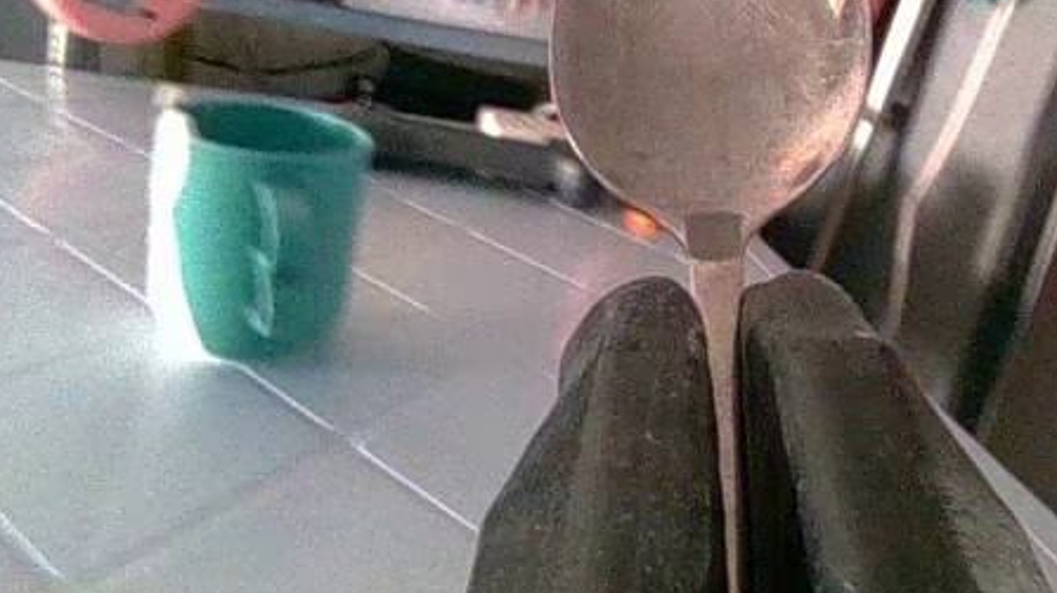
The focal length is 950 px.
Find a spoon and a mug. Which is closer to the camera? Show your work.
Spoon: pixel (708, 41), depth: about 11.7 cm
Mug: pixel (256, 183), depth: about 34.2 cm
Comparison: 11.7 < 34.2
Closer: spoon
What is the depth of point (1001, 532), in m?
0.062
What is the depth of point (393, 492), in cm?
32.2
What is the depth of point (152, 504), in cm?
29.1
